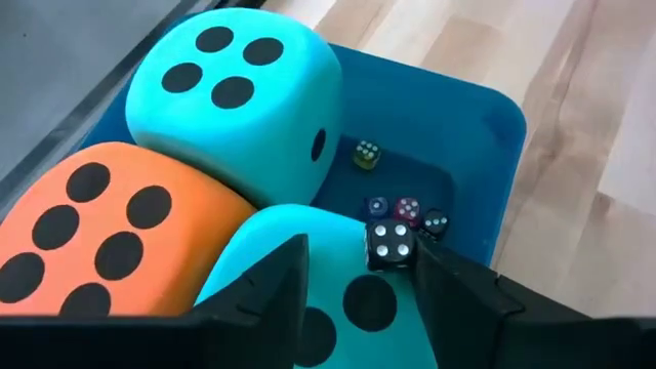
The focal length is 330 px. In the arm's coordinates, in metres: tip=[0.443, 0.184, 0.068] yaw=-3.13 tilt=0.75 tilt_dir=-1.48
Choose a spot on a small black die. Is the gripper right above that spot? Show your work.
Small black die: at (390, 246)
Spot straight below the gripper: (361, 245)
Offset right in the picture ≈ 0.008 m
Offset up in the picture ≈ -0.004 m
Picture right, in the arm's axes = (cos(yaw), sin(yaw)) = (cos(-3.13), sin(-3.13)) = (-1.000, -0.012)
Picture up, in the arm's axes = (-sin(yaw), cos(yaw)) = (0.012, -1.000)
Move = offset right × picture right + offset up × picture up = 0.008 × (-1.000, -0.012) + (-0.004) × (0.012, -1.000) = (-0.008, 0.004) m
Goal = tip + move = (0.443, 0.184) + (-0.008, 0.004) = (0.435, 0.188) m
Distance to move = √((-0.008)² + 0.004²) = 0.009 m
Lined up (within 0.02 m)? 0.009 < 0.02, so yes
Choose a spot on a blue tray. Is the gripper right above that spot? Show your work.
Blue tray: at (482, 133)
Spot straight below the gripper: (361, 245)
Offset right in the picture ≈ 0.062 m
Offset up in the picture ≈ 0.062 m
Picture right, in the arm's axes = (cos(yaw), sin(yaw)) = (cos(-3.13), sin(-3.13)) = (-1.000, -0.012)
Picture up, in the arm's axes = (-sin(yaw), cos(yaw)) = (0.012, -1.000)
Move = offset right × picture right + offset up × picture up = 0.062 × (-1.000, -0.012) + 0.062 × (0.012, -1.000) = (-0.061, -0.063) m
Goal = tip + move = (0.443, 0.184) + (-0.061, -0.063) = (0.382, 0.121) m
Distance to move = √((-0.061)² + (-0.063)²) = 0.088 m
Lined up (within 0.02 m)? 0.088 ≥ 0.02, so no
